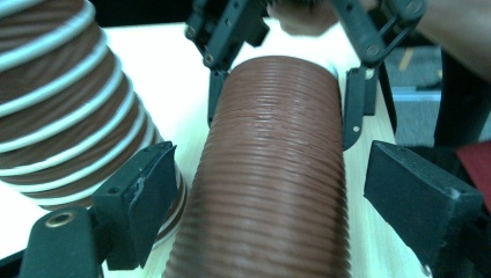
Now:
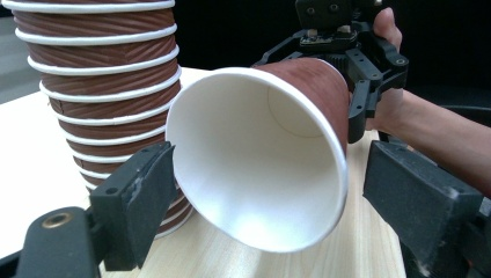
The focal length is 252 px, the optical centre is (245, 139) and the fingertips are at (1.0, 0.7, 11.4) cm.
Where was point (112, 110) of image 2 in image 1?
[42, 151]
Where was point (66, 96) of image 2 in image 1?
out of view
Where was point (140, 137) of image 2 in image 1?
[93, 167]
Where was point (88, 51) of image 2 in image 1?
out of view
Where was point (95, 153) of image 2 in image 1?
[49, 196]
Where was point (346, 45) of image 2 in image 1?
out of view
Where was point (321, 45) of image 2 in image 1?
out of view
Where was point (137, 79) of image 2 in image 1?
[58, 104]
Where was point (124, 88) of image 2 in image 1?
[45, 121]
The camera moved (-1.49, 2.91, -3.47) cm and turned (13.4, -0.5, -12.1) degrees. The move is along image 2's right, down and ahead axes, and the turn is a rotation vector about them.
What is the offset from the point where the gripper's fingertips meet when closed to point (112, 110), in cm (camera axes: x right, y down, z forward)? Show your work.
In image 1: (42, 151)
Lens distortion: small
Without the rotation = (42, 151) rotated by (-13.4, 0.5, 12.1) degrees = (38, 167)
Shift in x = 38 - 112 = -74 px
Pixels from centre = 38 - 245 = -207 px
Depth = (focal length × move right - pixels from centre × move ahead) / shift = (252 × (-1.49) - (-207) × (-3.47)) / (-74) = (-375.48 - 718.29) / (-74) = -1093.77 / (-74) = 14.8 cm
Right of the camera = (x - centre x) × depth / focal length = (112 - 245) × 14.8 / 252 = -7.8 cm
Down from the camera = (y - centre y) × depth / focal length = (110 - 139) × 14.8 / 252 = -1.7 cm
From the fingertips = (right, down, depth) - fingertips = (-7.8, -1.7, 14.8) - (1.0, 0.7, 11.4) = (-8.8, -2.4, 3.4) cm
Would closing now pinch that exact spot? no
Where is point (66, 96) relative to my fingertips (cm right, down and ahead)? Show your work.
In image 1: out of view, so can't triangulate
Estimated depth ≈ 14.0 cm
Right of the camera ≈ -10.1 cm
Down from the camera ≈ -2.4 cm
From the fingertips = (right, down, depth) - fingertips = (-10.1, -2.4, 14.0) - (1.0, 0.7, 11.4) = (-11.1, -3.1, 2.6) cm
Would closing now pinch that exact spot? no
